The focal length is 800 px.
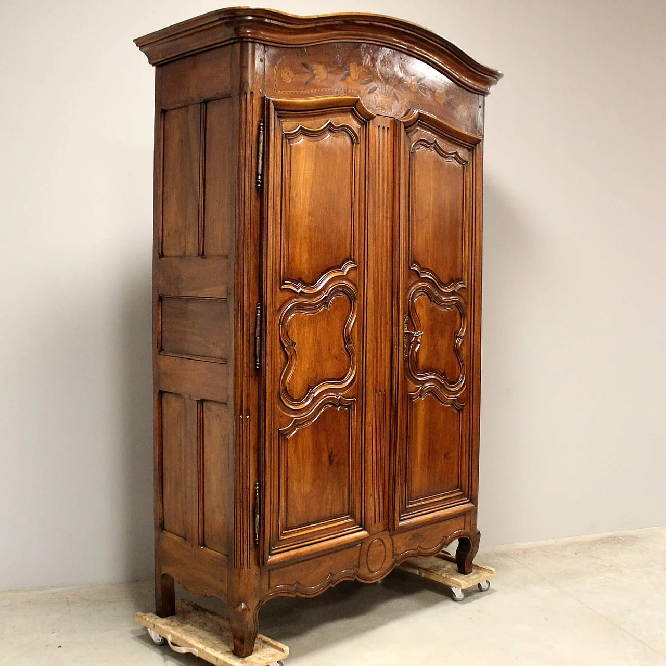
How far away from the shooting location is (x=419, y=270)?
3090 millimetres

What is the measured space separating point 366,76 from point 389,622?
2.08m

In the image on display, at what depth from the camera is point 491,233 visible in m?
4.04

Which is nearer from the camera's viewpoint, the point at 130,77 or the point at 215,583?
the point at 215,583

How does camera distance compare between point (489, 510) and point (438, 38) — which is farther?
point (489, 510)

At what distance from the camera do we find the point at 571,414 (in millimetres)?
4281

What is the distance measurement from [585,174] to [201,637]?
2989 millimetres

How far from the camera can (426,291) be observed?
10.3 ft

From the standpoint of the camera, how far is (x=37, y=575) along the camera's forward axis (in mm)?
3375

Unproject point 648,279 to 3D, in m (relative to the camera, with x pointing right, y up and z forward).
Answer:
(1.74, 0.30, 4.41)

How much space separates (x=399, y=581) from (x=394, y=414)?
97 centimetres

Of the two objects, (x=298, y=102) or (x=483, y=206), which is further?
(x=483, y=206)

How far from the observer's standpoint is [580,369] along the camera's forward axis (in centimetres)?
429

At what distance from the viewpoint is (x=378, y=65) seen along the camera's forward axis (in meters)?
2.86

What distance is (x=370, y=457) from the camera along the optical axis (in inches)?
116

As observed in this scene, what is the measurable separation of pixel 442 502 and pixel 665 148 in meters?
2.46

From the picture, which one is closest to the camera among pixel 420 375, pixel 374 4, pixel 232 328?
pixel 232 328

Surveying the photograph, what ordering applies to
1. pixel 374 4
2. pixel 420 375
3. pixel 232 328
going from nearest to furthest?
pixel 232 328
pixel 420 375
pixel 374 4

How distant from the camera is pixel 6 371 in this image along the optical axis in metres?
3.29

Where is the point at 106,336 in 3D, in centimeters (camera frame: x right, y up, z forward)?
(-97, -2, 342)

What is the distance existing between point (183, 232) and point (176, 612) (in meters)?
1.41

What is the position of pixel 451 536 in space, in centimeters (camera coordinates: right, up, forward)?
(50, -85, 334)

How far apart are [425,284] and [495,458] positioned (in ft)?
4.52
